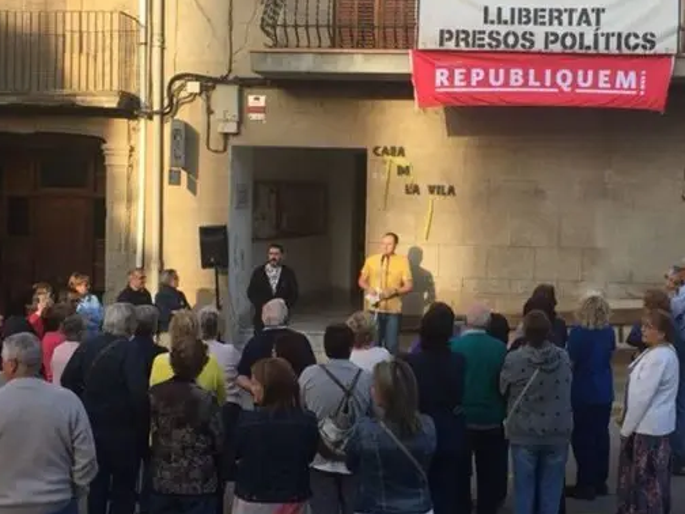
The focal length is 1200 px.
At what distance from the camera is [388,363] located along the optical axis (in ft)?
18.0

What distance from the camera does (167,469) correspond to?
20.0 feet

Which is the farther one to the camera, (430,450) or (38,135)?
(38,135)

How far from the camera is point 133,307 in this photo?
7.77m

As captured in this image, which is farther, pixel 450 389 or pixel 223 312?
pixel 223 312

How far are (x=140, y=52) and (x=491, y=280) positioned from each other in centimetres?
549

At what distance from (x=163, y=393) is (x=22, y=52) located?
1103 centimetres

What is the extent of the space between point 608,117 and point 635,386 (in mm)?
8227

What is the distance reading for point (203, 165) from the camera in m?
15.9

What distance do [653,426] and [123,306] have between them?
3495 millimetres

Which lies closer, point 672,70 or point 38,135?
point 672,70

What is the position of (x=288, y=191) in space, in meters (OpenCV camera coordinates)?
(-0.79, -0.98, 17.89)

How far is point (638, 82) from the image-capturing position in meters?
14.3

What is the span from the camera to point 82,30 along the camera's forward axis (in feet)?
52.4

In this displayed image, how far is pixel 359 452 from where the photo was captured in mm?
5321

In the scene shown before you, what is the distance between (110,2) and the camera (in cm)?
1596

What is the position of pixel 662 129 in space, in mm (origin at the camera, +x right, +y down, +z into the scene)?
(4120, -1637, 15247)

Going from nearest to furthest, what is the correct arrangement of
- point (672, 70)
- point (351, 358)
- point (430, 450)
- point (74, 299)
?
point (430, 450) < point (351, 358) < point (74, 299) < point (672, 70)

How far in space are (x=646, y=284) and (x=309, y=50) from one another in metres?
5.27

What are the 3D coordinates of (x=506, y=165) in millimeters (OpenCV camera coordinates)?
(2145, -1201, 15599)

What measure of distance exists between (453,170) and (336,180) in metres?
3.37

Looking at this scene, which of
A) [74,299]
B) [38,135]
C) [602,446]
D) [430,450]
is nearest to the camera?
[430,450]

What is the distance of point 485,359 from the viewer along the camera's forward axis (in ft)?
25.6
